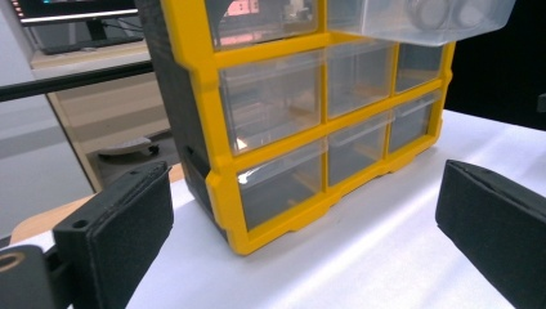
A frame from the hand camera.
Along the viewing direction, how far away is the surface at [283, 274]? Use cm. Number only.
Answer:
28.7
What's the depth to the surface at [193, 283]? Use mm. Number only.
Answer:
286
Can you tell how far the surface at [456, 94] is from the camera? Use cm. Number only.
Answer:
131.5
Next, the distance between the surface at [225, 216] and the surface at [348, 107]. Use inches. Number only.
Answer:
7.3
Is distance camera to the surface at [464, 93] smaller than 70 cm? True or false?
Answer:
false
